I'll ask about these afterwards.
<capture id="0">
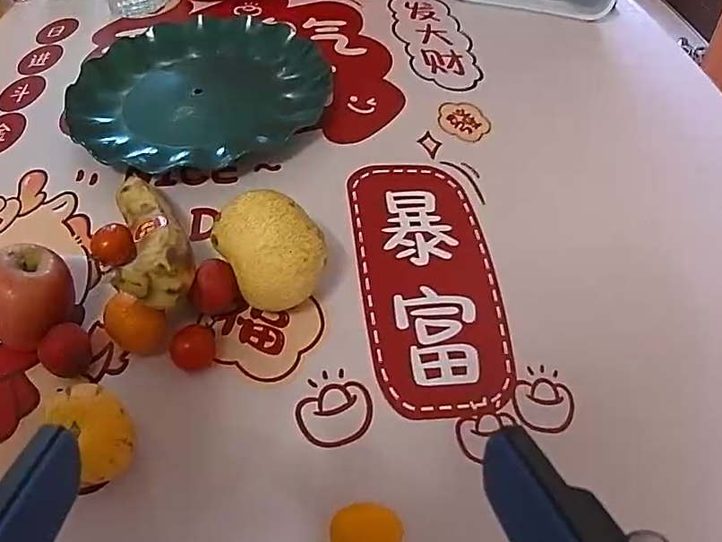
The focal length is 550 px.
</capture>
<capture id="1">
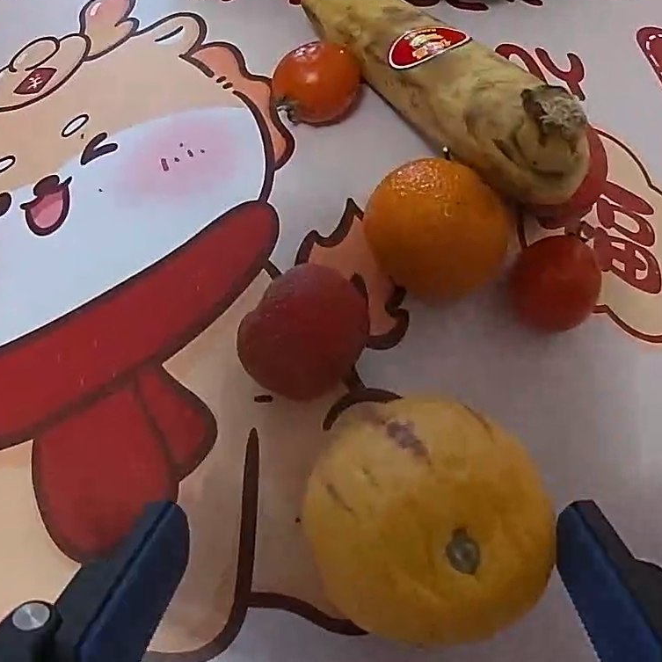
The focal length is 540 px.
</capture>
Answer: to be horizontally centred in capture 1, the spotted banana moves left.
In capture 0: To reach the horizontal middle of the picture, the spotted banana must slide right.
